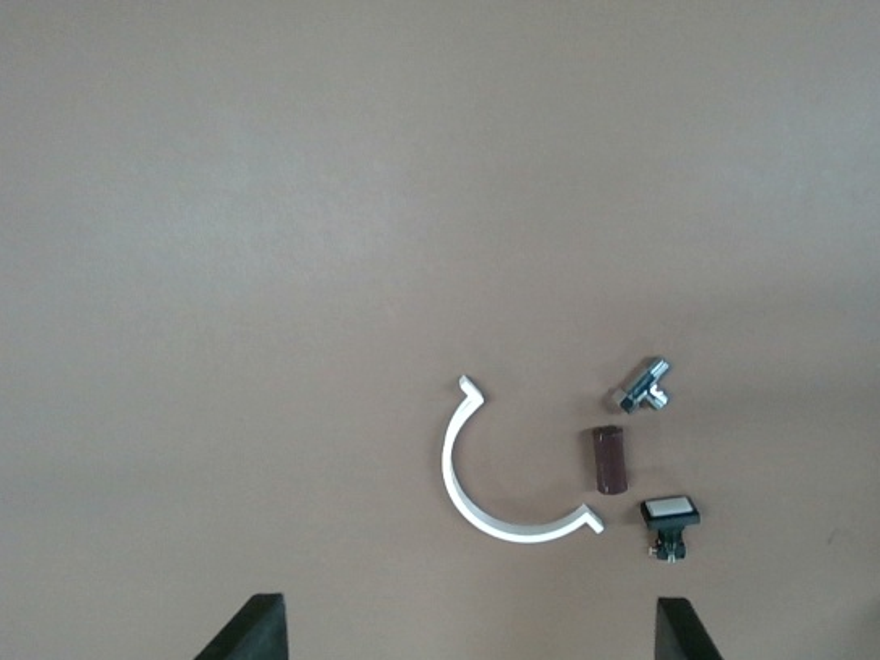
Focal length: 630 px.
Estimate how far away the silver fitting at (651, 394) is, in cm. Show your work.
True size ~ 4.0 cm
Endpoints: (636, 377), (663, 407)
Size in pixels = sqrt((663 - 636)**2 + (407 - 377)**2) = 40 px
Depth = focal length * true size / size in pixels = 630 * 4.0 / 40 = 63.0 cm
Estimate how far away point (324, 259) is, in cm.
56.7
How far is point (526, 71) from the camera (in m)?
0.537
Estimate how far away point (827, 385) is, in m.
0.607
